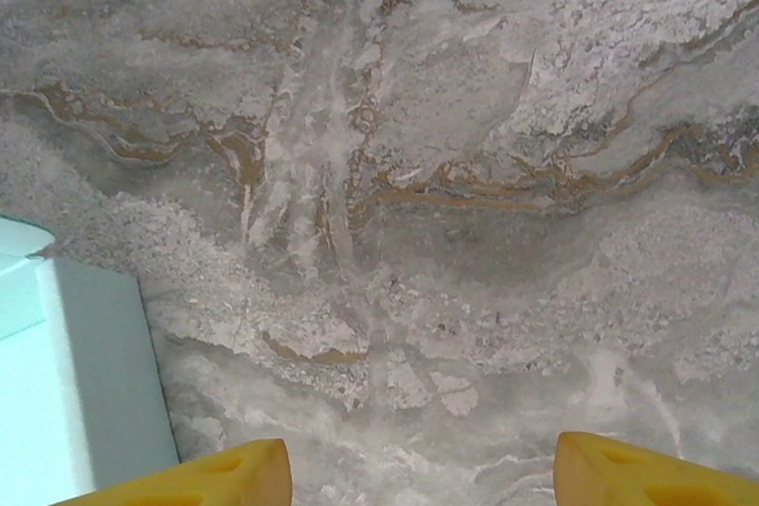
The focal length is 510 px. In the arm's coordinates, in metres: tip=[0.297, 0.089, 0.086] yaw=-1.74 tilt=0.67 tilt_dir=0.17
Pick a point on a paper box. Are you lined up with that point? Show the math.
Paper box: pixel (65, 385)
Going straight down, the gripper lands at: (478, 419)
Offset right in the picture ≈ -0.117 m
Offset up in the picture ≈ 0.013 m
Picture right, in the arm's axes = (cos(yaw), sin(yaw)) = (cos(-1.74), sin(-1.74)) = (-0.168, -0.986)
Picture up, in the arm's axes = (-sin(yaw), cos(yaw)) = (0.986, -0.168)
Move = offset right × picture right + offset up × picture up = -0.117 × (-0.168, -0.986) + 0.013 × (0.986, -0.168) = (0.032, 0.113) m
Goal = tip + move = (0.297, 0.089) + (0.032, 0.113) = (0.329, 0.202) m
Length of the move = √(0.032² + 0.113²) = 0.117 m
Lined up (within 0.02 m)? 0.117 ≥ 0.02, so no
